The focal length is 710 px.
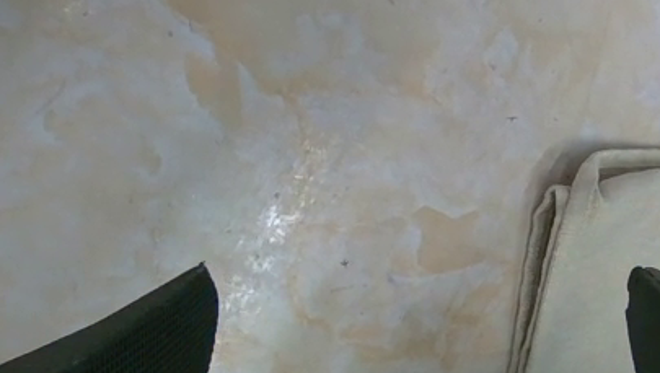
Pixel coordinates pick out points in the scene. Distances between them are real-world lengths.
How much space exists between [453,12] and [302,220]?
0.10m

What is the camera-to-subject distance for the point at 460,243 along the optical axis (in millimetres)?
289

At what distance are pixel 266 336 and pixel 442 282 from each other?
0.250 feet

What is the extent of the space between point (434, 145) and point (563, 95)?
0.07 metres

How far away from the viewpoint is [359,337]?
28.3 centimetres

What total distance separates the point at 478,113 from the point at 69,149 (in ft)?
0.48

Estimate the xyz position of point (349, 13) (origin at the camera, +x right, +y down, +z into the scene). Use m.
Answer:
(0.007, -0.059, 0.243)

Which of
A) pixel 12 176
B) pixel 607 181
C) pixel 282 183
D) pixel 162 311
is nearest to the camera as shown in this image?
pixel 162 311

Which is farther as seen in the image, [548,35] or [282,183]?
[548,35]

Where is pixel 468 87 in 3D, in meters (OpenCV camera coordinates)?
(0.054, -0.039, 0.270)

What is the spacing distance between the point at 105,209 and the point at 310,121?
7.2 centimetres

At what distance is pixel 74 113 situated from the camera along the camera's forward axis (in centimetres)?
21.9

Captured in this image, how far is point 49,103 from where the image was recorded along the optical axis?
0.21m

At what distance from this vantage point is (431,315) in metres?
0.29

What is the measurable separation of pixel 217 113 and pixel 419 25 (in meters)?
0.08

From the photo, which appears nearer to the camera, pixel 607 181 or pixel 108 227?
pixel 108 227

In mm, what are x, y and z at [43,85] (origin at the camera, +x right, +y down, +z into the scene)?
(-81, -29, 214)

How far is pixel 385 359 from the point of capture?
0.29 meters

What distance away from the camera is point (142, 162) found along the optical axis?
0.23m

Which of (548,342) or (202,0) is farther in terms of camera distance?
(548,342)

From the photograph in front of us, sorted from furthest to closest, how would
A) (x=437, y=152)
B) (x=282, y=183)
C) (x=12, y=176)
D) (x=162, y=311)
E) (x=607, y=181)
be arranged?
(x=607, y=181)
(x=437, y=152)
(x=282, y=183)
(x=12, y=176)
(x=162, y=311)

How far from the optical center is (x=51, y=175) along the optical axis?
221 millimetres

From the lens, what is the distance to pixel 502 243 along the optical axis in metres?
0.30
